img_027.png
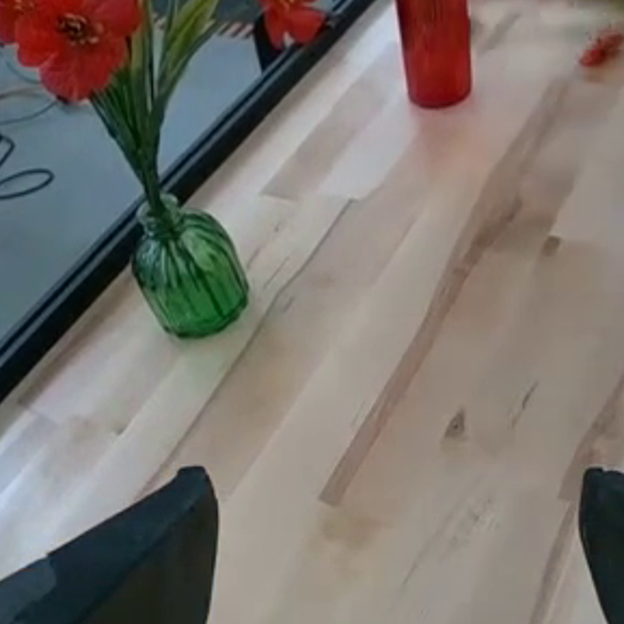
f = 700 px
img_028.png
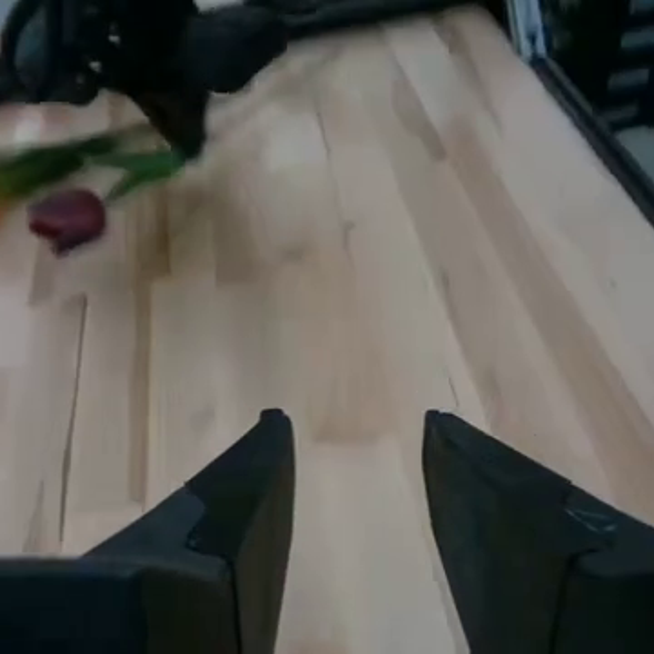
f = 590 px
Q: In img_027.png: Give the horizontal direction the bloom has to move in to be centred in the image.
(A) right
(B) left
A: (A)
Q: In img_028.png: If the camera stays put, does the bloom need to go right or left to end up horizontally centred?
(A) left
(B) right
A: (B)
